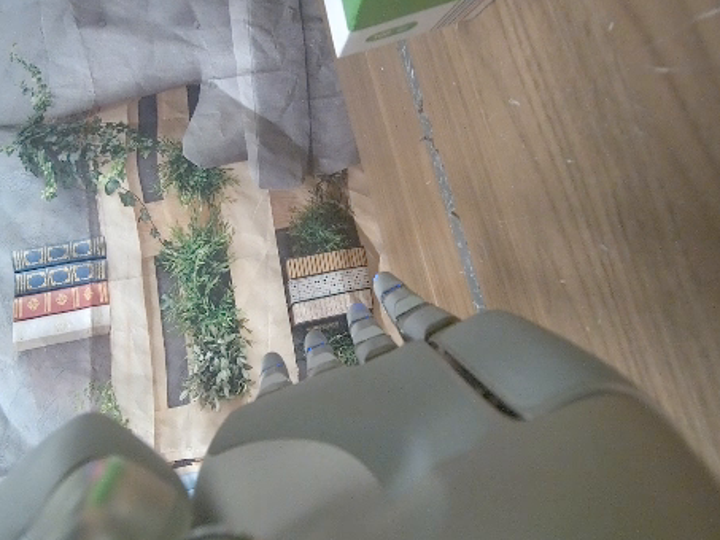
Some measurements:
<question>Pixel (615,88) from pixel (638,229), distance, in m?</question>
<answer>0.049m</answer>
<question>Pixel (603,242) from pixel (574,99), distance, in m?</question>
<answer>0.056m</answer>
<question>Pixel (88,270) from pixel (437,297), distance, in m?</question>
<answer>0.492m</answer>
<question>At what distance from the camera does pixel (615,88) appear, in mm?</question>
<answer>144mm</answer>
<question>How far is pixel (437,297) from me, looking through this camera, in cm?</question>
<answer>37.1cm</answer>
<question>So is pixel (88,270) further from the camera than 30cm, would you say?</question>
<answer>yes</answer>
